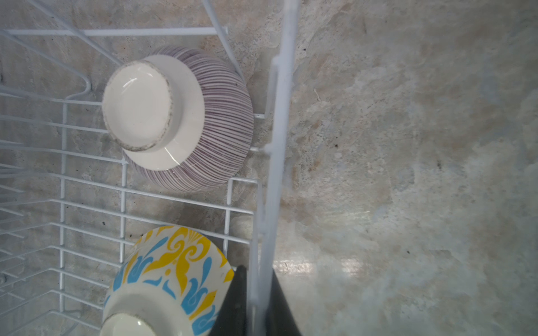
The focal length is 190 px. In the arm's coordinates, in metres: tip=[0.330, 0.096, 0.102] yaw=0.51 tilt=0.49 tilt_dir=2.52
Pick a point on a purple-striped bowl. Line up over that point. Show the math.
Purple-striped bowl: pixel (215, 160)
Where the gripper would land: (273, 220)
Gap right in the image: about -0.034 m
Gap up in the image: about 0.054 m
Image right, in the arm's axes = (cos(yaw), sin(yaw)) = (cos(0.51), sin(0.51)) = (0.873, 0.488)
Image up, in the arm's axes = (-sin(yaw), cos(yaw)) = (-0.488, 0.873)
Move = gap right * image right + gap up * image up = -0.034 * (0.873, 0.488) + 0.054 * (-0.488, 0.873) = (-0.056, 0.031) m
New position = tip + move = (0.330, 0.096) + (-0.056, 0.031) = (0.274, 0.127) m
Distance to move = sqrt((-0.056)^2 + 0.031^2) = 0.064 m
Lined up before the move (within 0.02 m)? 0.064 >= 0.02, so no
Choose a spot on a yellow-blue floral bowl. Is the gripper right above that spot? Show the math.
Yellow-blue floral bowl: pixel (169, 287)
Where the gripper would land: (273, 220)
Gap right in the image: about -0.065 m
Gap up in the image: about -0.031 m
Image right, in the arm's axes = (cos(yaw), sin(yaw)) = (cos(0.51), sin(0.51)) = (0.873, 0.488)
Image up, in the arm's axes = (-sin(yaw), cos(yaw)) = (-0.488, 0.873)
Move = gap right * image right + gap up * image up = -0.065 * (0.873, 0.488) + (-0.031) * (-0.488, 0.873) = (-0.042, -0.059) m
New position = tip + move = (0.330, 0.096) + (-0.042, -0.059) = (0.288, 0.037) m
Distance to move = sqrt((-0.042)^2 + (-0.059)^2) = 0.072 m
Lined up (within 0.02 m)? 0.072 >= 0.02, so no
